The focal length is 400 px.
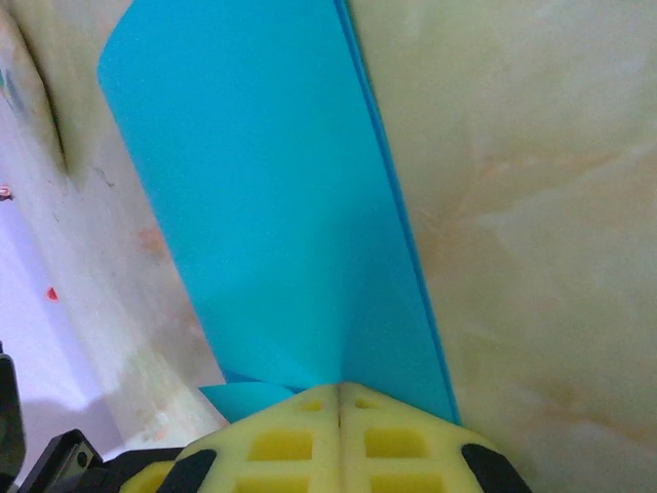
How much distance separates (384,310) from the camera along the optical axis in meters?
0.076

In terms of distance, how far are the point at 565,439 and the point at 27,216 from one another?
605 mm

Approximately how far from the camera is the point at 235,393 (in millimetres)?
154

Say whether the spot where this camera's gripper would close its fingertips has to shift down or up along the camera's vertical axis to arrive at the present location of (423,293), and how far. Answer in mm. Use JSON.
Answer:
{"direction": "up", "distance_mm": 29}

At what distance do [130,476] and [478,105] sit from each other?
15.7 centimetres

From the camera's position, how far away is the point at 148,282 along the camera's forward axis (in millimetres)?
192

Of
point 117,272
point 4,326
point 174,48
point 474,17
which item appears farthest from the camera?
point 4,326

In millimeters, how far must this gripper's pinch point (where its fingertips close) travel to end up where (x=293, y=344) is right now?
21

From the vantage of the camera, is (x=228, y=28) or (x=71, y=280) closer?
(x=228, y=28)

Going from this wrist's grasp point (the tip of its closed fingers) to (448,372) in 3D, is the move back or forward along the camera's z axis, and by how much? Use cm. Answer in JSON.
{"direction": "back", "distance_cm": 2.3}

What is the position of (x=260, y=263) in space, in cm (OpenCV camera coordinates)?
(-1.8, 0.4, 10.4)

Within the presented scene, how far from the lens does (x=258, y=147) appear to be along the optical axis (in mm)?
87

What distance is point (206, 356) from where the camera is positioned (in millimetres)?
165

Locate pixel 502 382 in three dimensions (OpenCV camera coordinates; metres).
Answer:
(0.027, 0.021, 0.063)

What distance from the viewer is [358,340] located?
0.280 feet

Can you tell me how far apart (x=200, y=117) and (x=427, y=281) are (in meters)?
0.070

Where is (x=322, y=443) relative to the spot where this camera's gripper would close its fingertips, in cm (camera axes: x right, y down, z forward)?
(-0.3, -0.4, -2.7)

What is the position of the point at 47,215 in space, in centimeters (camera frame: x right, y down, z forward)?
(-25.7, -2.9, 35.8)

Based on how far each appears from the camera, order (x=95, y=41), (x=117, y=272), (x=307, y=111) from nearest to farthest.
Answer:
(x=307, y=111) → (x=95, y=41) → (x=117, y=272)

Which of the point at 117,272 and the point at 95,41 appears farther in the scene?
the point at 117,272

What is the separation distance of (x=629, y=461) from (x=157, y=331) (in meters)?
0.207

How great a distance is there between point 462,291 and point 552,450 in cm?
2.8

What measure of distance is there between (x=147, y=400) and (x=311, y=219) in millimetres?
295

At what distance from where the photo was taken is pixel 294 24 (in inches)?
2.63

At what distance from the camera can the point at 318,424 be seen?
71 millimetres

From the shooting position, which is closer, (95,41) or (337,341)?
(337,341)

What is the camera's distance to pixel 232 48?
0.081 metres
